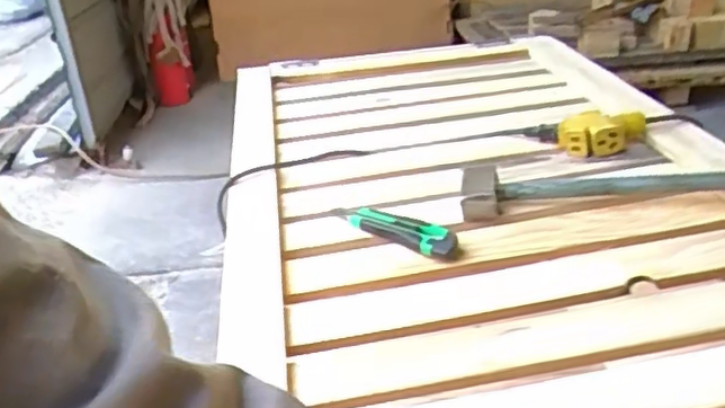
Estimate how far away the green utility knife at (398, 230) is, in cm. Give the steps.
Edges: (336, 214), (459, 249)
Actual size across the view ≈ 14.3 cm
Size in the image = √((459 - 336)² + (249 - 214)²) = 128 px
Focal length ≈ 680 px
Distance from the camera = focal length × actual size / size in the image = 680 × 14.3 / 128 = 76.0 cm
